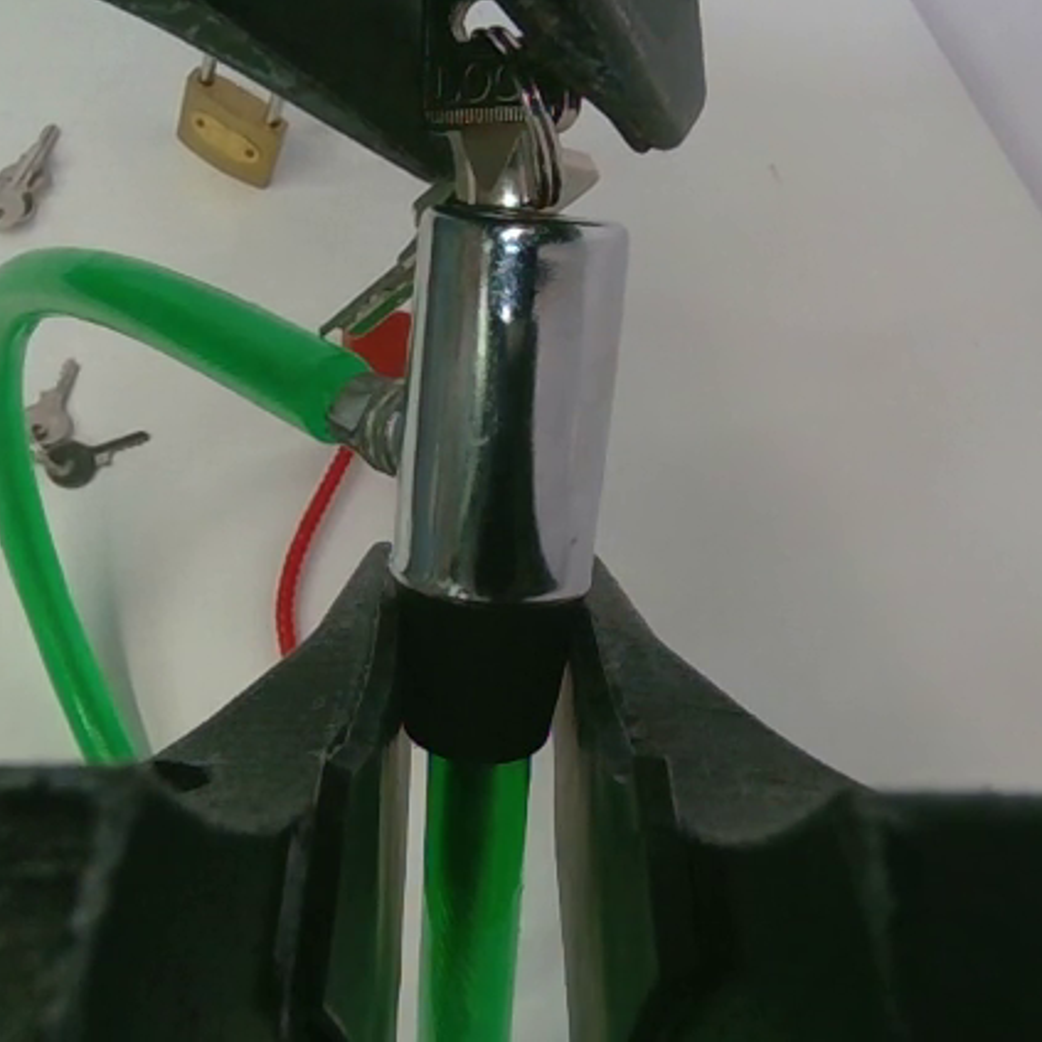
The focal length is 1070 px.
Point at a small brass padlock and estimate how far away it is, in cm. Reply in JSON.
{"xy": [227, 121], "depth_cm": 36.9}
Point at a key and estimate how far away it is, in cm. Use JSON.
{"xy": [484, 87], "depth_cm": 10.2}
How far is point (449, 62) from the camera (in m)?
0.10
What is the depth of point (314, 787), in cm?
7.1
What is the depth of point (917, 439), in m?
0.47
